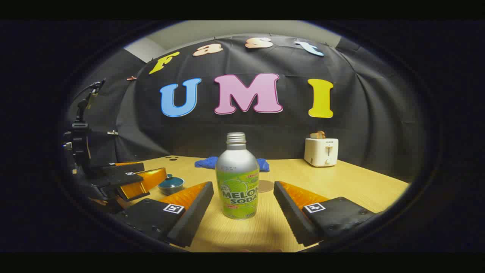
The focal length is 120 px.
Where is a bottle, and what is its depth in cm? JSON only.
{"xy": [236, 165], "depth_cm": 15.1}
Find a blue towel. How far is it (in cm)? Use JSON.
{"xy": [207, 163], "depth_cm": 51.4}
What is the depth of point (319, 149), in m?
0.42
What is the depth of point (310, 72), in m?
0.45
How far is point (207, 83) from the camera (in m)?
0.54
